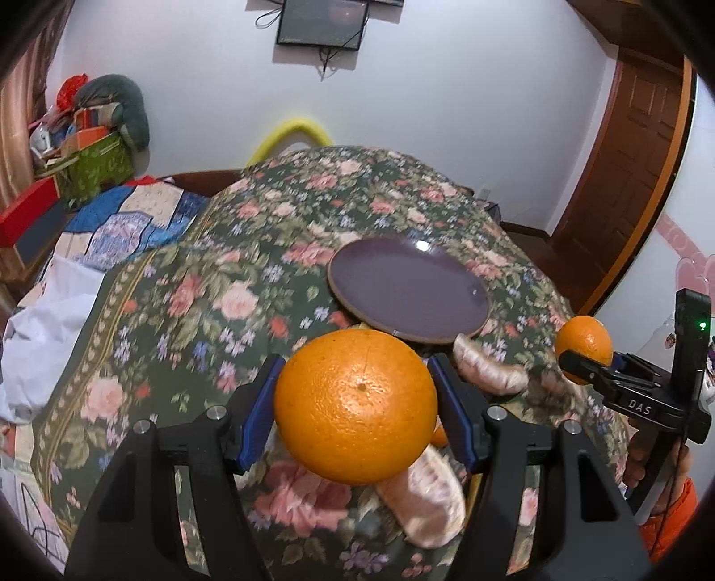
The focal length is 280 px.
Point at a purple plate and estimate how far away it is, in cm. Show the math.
Pixel: (405, 287)
Edge pixels: (332, 258), (486, 318)
Size in pixels = √((486 - 332)² + (318 - 258)²) = 165 px
Actual size ≈ 19.2 cm
Depth = focal length · actual size / size in pixels = 280 · 19.2 / 165 = 32.6 cm
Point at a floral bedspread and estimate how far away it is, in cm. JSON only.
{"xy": [184, 323], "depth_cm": 21.3}
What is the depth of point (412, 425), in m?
0.08
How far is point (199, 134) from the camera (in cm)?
111.4
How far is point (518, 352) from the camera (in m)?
0.27
